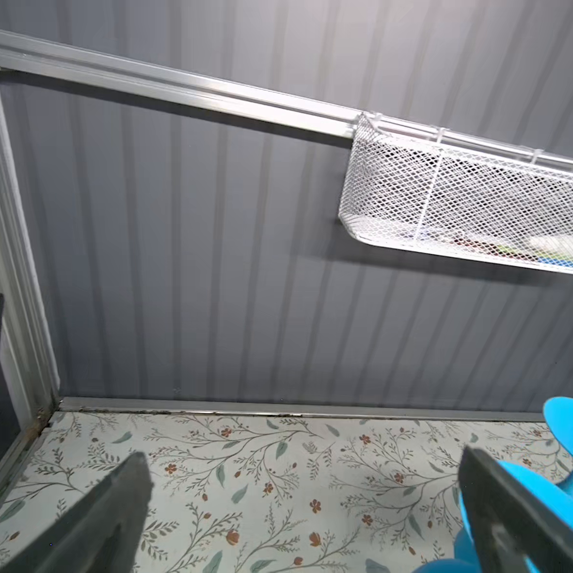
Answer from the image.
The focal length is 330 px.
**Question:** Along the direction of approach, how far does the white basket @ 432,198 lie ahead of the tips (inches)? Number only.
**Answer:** 11.1

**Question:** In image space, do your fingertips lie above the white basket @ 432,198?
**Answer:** no

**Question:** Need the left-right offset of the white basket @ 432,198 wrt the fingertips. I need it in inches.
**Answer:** 5.5 to the right

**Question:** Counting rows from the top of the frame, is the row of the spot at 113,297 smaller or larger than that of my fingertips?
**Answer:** smaller

